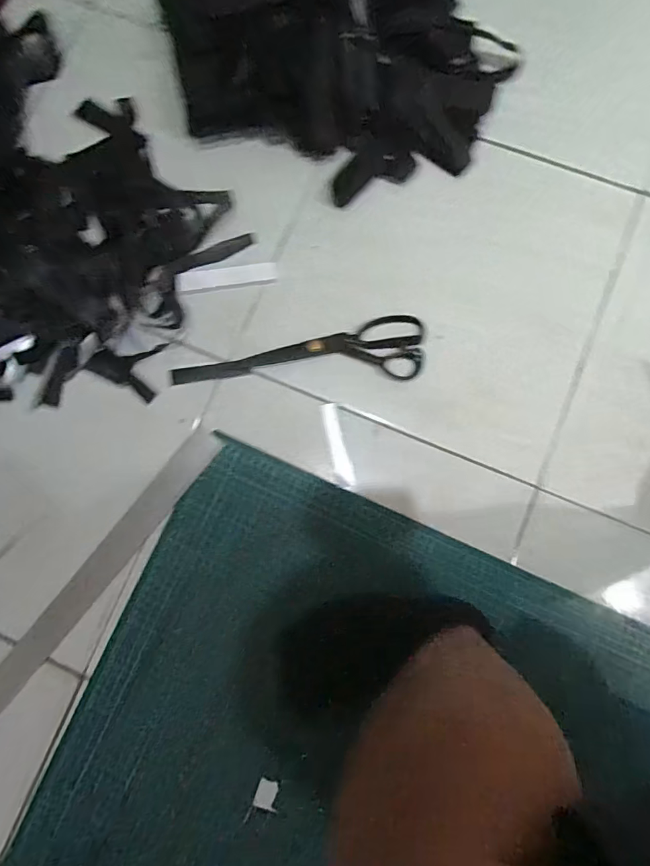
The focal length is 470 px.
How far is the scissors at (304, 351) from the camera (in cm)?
57.9
